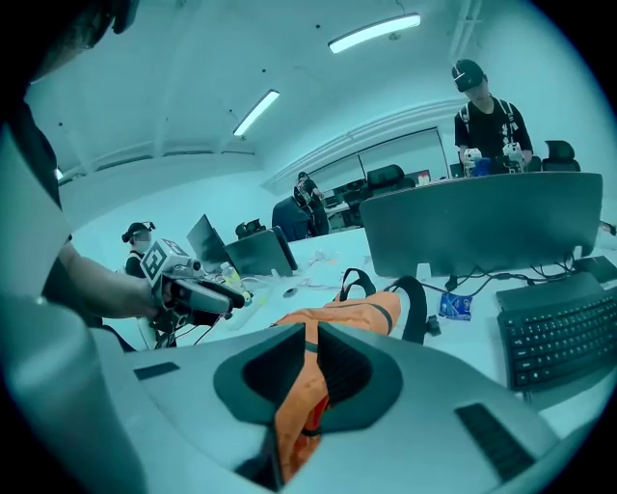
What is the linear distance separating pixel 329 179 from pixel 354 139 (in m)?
1.175

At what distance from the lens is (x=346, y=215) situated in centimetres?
311.4

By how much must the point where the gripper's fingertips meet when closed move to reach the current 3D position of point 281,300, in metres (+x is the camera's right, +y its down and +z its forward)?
(-0.110, 0.145, 0.448)

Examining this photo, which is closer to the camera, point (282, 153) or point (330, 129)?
point (330, 129)

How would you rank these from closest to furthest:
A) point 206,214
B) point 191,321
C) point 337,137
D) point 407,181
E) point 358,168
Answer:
1. point 191,321
2. point 407,181
3. point 337,137
4. point 206,214
5. point 358,168

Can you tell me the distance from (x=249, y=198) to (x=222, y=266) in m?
3.229

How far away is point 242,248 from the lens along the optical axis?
0.837 meters

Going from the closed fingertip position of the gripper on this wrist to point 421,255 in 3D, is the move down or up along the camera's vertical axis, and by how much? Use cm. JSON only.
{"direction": "up", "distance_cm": 4.1}

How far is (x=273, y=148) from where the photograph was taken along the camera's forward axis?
3311mm

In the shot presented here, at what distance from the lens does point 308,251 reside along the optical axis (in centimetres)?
96.0

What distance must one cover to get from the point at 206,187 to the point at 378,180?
3290 millimetres

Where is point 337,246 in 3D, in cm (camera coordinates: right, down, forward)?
(16.5, -2.4, 86.4)

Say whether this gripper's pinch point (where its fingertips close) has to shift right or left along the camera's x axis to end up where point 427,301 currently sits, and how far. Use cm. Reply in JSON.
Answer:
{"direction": "right", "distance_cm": 29.4}

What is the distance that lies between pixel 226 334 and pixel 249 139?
14.320ft

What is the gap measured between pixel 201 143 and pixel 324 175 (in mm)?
3117

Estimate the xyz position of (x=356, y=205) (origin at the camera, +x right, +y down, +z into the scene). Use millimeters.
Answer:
(842, -841, 2549)

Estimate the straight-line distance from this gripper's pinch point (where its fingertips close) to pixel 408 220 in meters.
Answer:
0.347

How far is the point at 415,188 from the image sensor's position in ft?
0.897

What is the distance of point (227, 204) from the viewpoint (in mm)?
2928

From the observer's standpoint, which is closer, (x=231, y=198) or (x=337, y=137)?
(x=337, y=137)

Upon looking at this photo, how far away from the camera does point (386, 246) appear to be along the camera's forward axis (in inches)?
14.96

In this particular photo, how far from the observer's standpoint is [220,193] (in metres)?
2.835

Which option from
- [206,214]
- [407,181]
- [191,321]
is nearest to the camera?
[191,321]

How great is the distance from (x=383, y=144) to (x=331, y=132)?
112.4 cm

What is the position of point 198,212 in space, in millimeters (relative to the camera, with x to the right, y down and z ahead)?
(-2265, -764, 2457)

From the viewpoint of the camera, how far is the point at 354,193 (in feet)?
7.898

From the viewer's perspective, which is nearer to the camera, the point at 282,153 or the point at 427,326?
the point at 427,326
